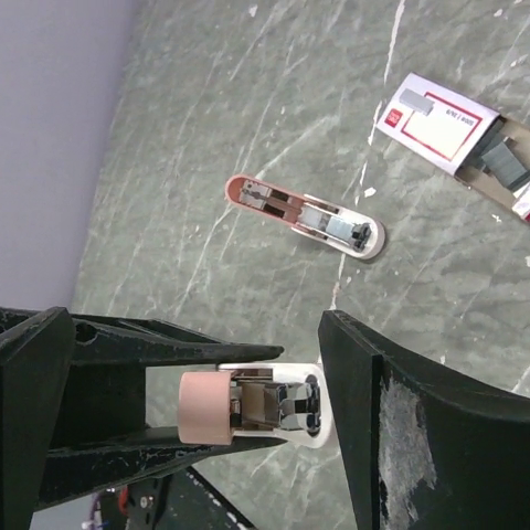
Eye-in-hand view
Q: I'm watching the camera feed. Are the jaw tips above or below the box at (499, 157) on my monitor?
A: below
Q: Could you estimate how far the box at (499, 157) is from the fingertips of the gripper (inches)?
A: 7.8
